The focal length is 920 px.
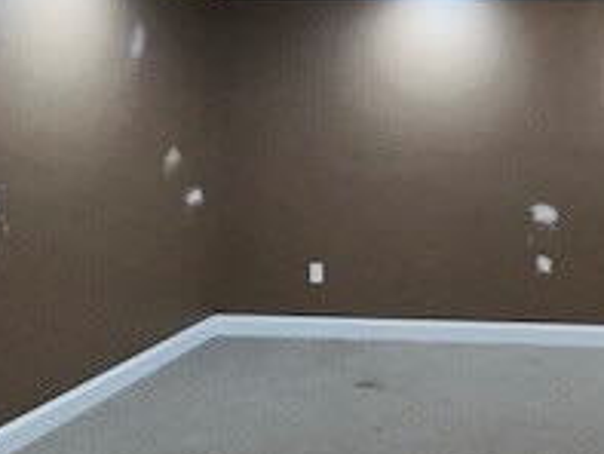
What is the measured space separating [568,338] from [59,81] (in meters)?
3.08

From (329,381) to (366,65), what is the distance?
1888 mm

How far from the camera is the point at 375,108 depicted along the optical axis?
5633 millimetres

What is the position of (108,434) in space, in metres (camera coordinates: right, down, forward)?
(-0.75, 0.84, 4.35)

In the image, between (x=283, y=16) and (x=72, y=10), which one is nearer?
(x=72, y=10)

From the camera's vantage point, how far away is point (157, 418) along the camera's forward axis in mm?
4506

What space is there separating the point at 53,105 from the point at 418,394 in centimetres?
211

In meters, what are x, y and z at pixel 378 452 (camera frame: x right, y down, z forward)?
(0.33, 0.90, 3.89)

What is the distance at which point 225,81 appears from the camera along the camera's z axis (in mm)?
5906

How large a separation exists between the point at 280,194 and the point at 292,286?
567mm

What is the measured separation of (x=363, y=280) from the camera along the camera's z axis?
578 cm

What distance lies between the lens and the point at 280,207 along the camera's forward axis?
590 cm

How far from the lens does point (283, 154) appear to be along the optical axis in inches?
230

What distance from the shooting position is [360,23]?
18.4 feet

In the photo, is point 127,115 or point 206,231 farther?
point 206,231

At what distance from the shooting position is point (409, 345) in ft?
18.2

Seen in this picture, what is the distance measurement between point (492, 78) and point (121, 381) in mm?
2548

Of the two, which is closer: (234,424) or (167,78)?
(234,424)

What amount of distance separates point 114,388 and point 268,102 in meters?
1.88

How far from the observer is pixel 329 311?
5861 millimetres

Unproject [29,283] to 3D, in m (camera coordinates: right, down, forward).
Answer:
(-1.07, 0.21, 4.31)
